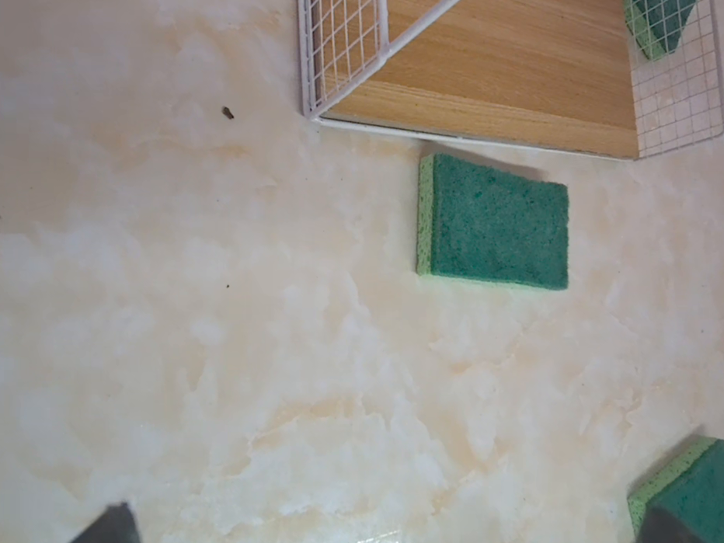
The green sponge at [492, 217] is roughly 68 mm across.
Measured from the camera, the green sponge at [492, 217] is 327 mm away.
